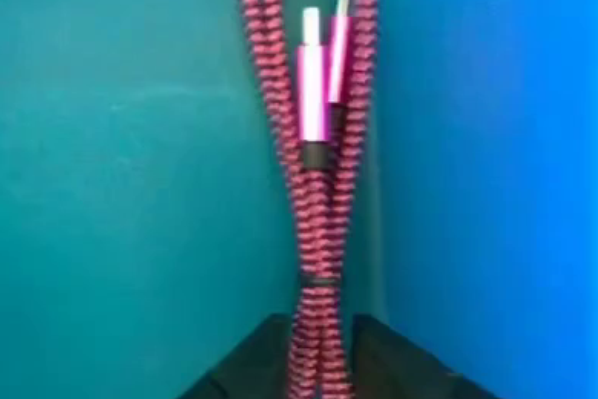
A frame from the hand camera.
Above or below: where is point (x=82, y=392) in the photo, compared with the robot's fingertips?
Point (x=82, y=392) appears below the robot's fingertips in the photo.
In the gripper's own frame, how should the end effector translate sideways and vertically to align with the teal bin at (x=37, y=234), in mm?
The alignment correction needed for the teal bin at (x=37, y=234) in gripper coordinates is 63 millimeters to the left and 20 millimeters up.
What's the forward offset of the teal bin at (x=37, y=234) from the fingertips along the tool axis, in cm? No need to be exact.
Ignoring sideways offset, the teal bin at (x=37, y=234) is ahead of the fingertips along the tool axis by 1 centimeter.
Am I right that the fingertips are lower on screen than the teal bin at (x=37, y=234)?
Yes.
